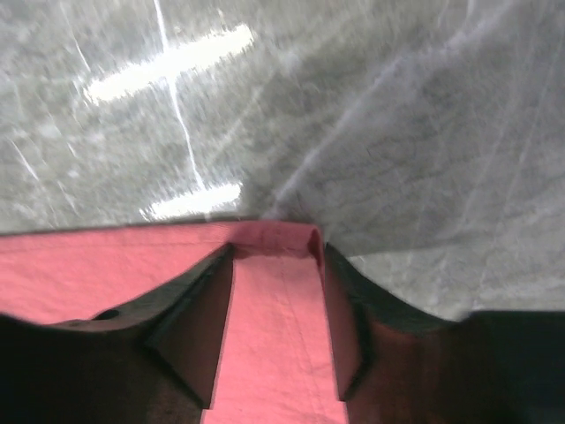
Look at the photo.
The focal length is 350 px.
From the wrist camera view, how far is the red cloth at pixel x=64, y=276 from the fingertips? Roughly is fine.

Straight-line range from the fingertips to the red cloth at pixel x=64, y=276: 12 centimeters.

